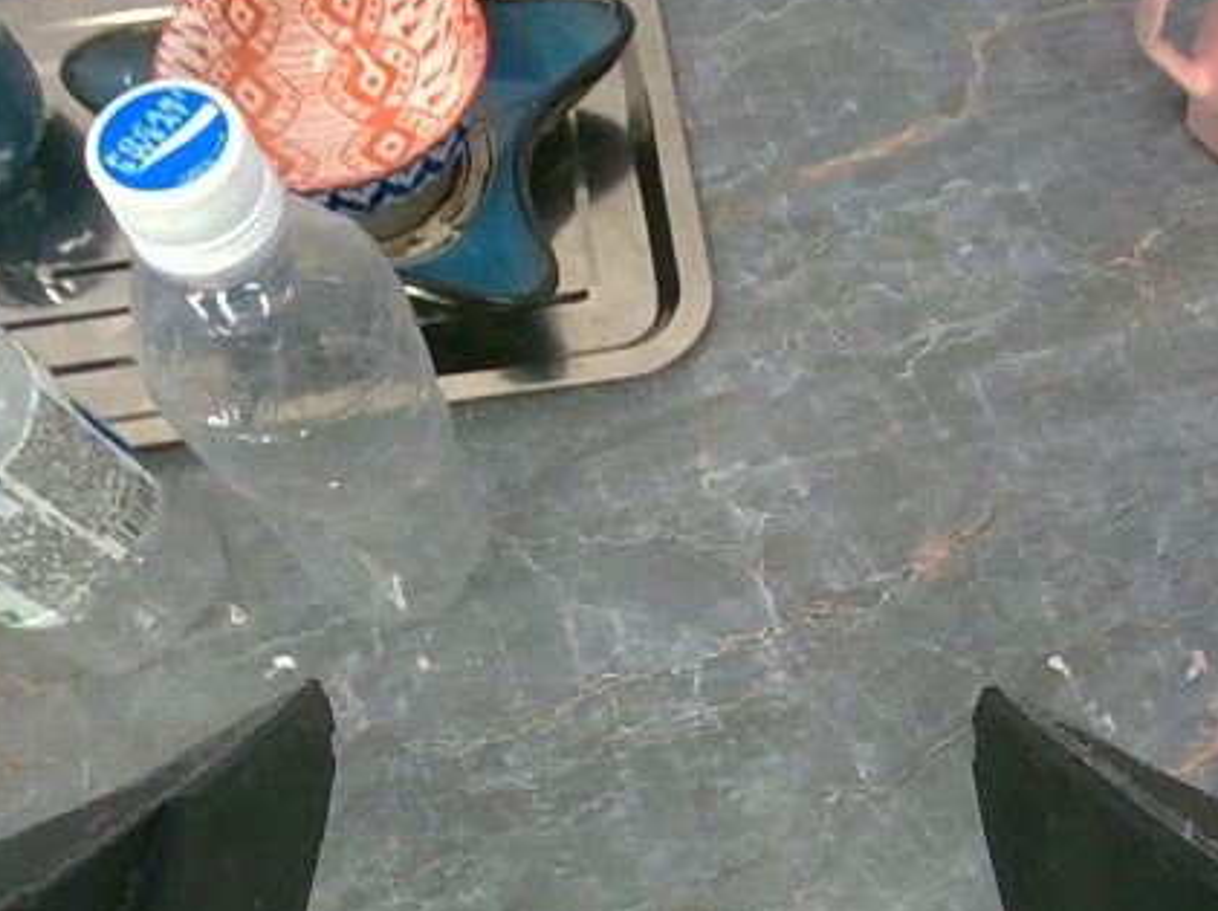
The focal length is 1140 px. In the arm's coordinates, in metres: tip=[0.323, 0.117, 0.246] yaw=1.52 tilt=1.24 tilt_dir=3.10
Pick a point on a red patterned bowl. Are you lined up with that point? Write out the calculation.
Red patterned bowl: at (345, 44)
Going straight down, the gripper lands at: (684, 890)
Offset right in the image ≈ -0.128 m
Offset up in the image ≈ 0.319 m
Image right, in the arm's axes = (cos(yaw), sin(yaw)) = (cos(1.52), sin(1.52)) = (0.051, 0.999)
Image up, in the arm's axes = (-sin(yaw), cos(yaw)) = (-0.999, 0.051)
Move = offset right * image right + offset up * image up = -0.128 * (0.051, 0.999) + 0.319 * (-0.999, 0.051) = (-0.325, -0.112) m
Target = tip + move = (0.323, 0.117) + (-0.325, -0.112) = (-0.002, 0.005) m
Distance to move = sqrt((-0.325)^2 + (-0.112)^2) = 0.344 m
Lined up (within 0.02 m)? 0.344 >= 0.02, so no
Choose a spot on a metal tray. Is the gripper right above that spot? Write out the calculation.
Metal tray: at (44, 261)
Going straight down, the gripper lands at: (684, 890)
Offset right in the image ≈ -0.252 m
Offset up in the image ≈ 0.244 m
Image right, in the arm's axes = (cos(yaw), sin(yaw)) = (cos(1.52), sin(1.52)) = (0.051, 0.999)
Image up, in the arm's axes = (-sin(yaw), cos(yaw)) = (-0.999, 0.051)
Move = offset right * image right + offset up * image up = -0.252 * (0.051, 0.999) + 0.244 * (-0.999, 0.051) = (-0.257, -0.239) m
Target = tip + move = (0.323, 0.117) + (-0.257, -0.239) = (0.066, -0.122) m
Distance to move = sqrt((-0.257)^2 + (-0.239)^2) = 0.351 m
Lined up (within 0.02 m)? 0.351 >= 0.02, so no
